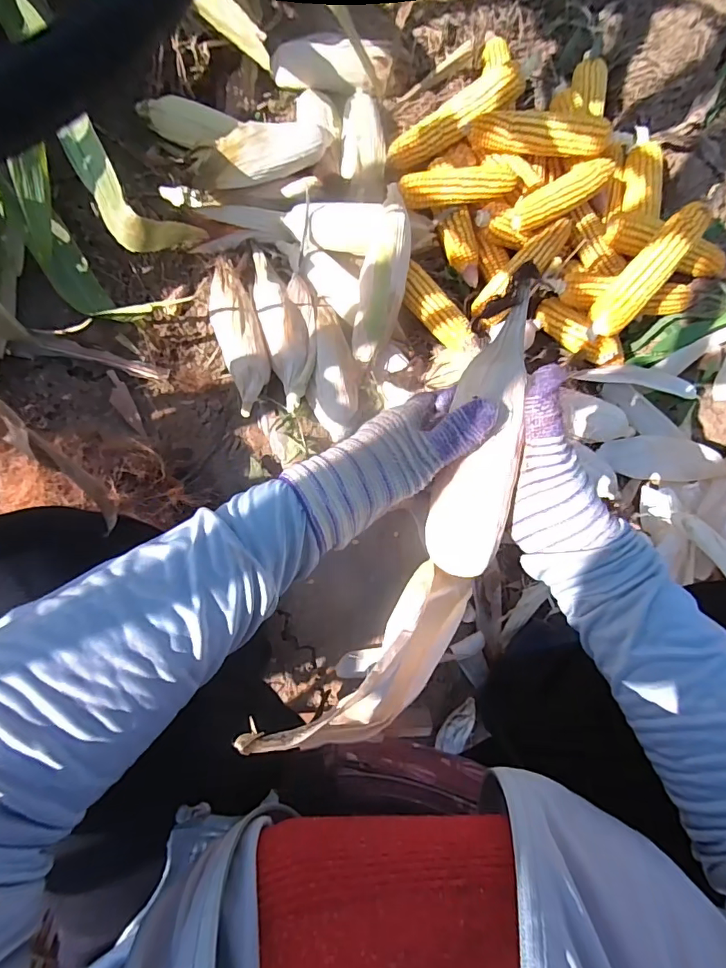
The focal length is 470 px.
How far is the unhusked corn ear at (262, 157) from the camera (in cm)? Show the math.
Edges: (194, 164), (330, 145)
Real span ≈ 20.1 cm
Span in the image = √((330 - 194)² + (164 - 145)²) = 137 px
Depth = focal length · real span / span in the image = 470 · 20.1 / 137 = 69.0 cm
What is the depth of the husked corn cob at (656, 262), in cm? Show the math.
Edges: (708, 208), (590, 338)
Real span ≈ 23.5 cm
Span in the image = √((708 - 590)² + (338 - 208)²) = 176 px
Depth = focal length · real span / span in the image = 470 · 23.5 / 176 = 62.8 cm
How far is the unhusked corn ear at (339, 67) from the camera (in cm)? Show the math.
Edges: (270, 58), (392, 68)
Real span ≈ 19.5 cm
Span in the image = √((392 - 270)² + (68 - 58)²) = 122 px
Depth = focal length · real span / span in the image = 470 · 19.5 / 122 = 75.1 cm
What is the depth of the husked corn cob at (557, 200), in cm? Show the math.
Edges: (512, 225), (615, 162)
Real span ≈ 17.2 cm
Span in the image = √((615 - 512)² + (225 - 162)²) = 121 px
Depth = focal length · real span / span in the image = 470 · 17.2 / 121 = 66.8 cm
